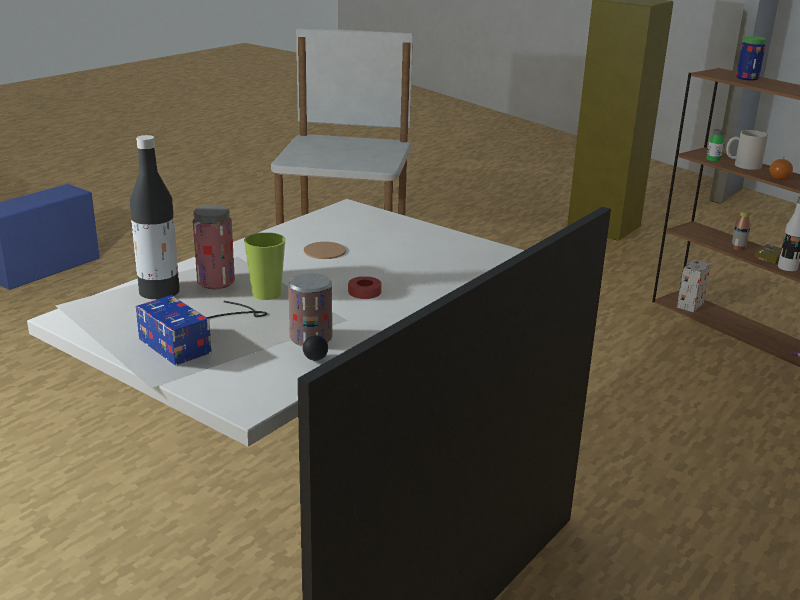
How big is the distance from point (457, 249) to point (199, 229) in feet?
1.870

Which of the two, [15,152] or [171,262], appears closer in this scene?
[171,262]

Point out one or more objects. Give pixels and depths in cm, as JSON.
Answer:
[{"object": "coaster", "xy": [324, 250], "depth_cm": 198.1}]

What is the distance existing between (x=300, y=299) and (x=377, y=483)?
0.334 meters

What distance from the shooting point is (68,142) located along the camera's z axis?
4.939 m

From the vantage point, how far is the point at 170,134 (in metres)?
5.132

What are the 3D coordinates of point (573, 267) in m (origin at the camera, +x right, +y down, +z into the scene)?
(0.337, -0.063, 1.808)

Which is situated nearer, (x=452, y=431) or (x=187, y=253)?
(x=452, y=431)

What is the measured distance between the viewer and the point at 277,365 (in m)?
1.537

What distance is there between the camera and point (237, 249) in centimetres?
198.3

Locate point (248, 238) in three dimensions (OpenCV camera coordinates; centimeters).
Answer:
(-28.5, -11.6, 175.0)

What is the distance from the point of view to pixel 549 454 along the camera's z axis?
1984 millimetres

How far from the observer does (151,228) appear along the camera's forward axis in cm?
168.9

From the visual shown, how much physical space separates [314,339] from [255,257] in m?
0.263

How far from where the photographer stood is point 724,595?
199.6cm

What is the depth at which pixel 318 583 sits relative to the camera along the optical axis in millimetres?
1384

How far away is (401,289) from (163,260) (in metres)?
0.455
